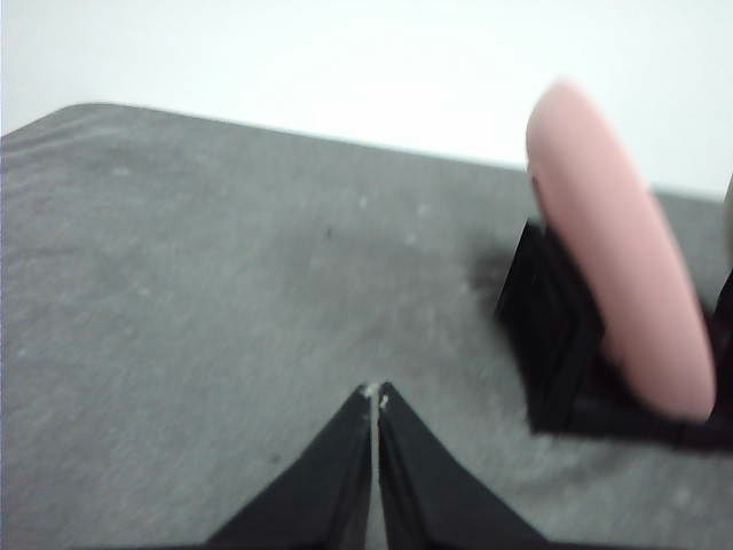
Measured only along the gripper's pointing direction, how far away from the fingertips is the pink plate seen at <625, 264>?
104 mm
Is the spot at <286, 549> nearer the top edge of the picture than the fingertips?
no
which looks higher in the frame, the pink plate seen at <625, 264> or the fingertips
the pink plate seen at <625, 264>
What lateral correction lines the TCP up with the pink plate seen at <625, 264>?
right 105 mm
